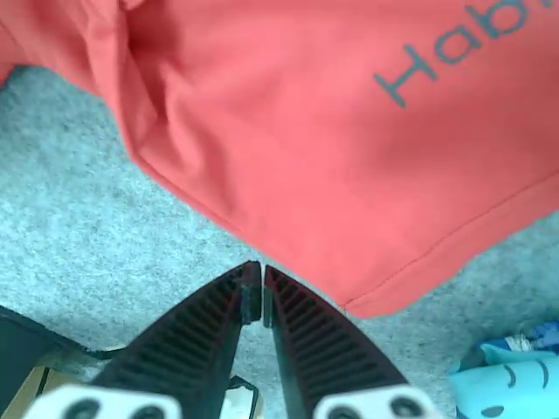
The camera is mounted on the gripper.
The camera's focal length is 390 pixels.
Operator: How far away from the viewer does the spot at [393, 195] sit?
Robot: It's 17.7 centimeters away.
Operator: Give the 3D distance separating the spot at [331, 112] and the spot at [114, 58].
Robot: My estimate is 7.9 centimeters.
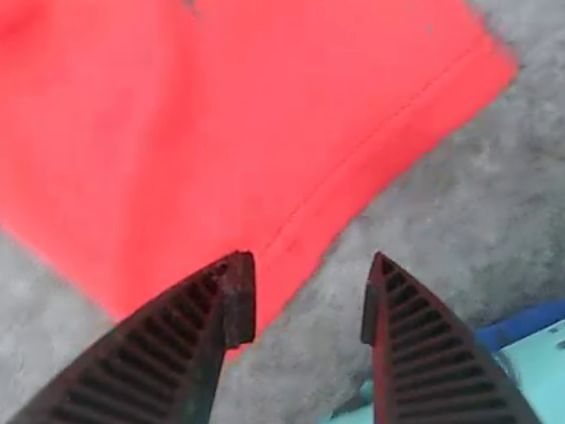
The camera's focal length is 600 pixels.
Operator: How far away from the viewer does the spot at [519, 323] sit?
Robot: It's 22.4 centimeters away.
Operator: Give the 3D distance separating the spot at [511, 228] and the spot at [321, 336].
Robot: My estimate is 8.1 centimeters.
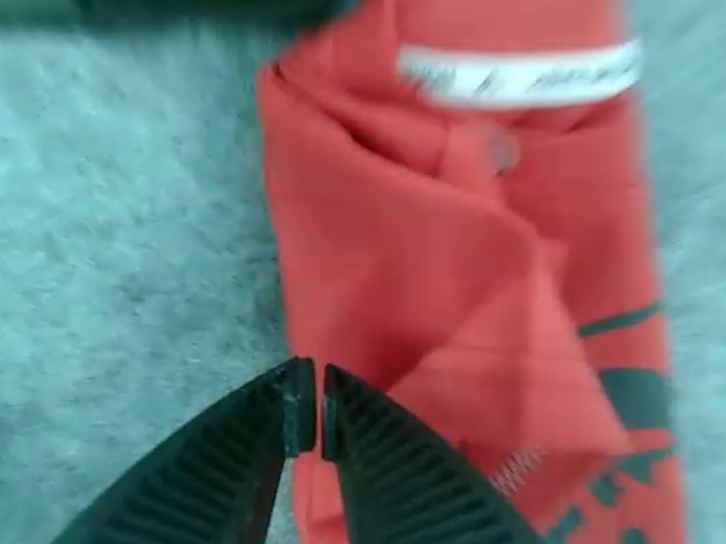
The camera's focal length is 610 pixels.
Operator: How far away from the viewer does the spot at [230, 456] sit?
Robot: It's 10.0 centimeters away.
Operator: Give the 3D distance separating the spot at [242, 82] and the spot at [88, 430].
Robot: My estimate is 10.9 centimeters.
